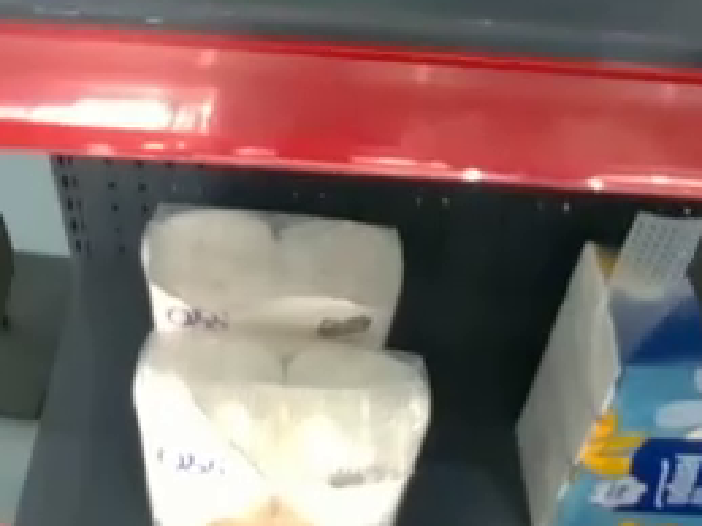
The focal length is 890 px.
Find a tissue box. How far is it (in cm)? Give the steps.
Location: (253, 272)
Opposite edges: (143, 265), (400, 285)
Apparent size = √((400 − 143)² + (285 − 265)²) = 258 px
True size ≈ 16.8 cm
Distance from the camera = focal length × true size ÷ apparent size = 890 × 16.8 ÷ 258 = 58.0 cm
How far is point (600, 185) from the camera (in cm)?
29.0
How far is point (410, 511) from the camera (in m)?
0.647
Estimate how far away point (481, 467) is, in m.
0.672
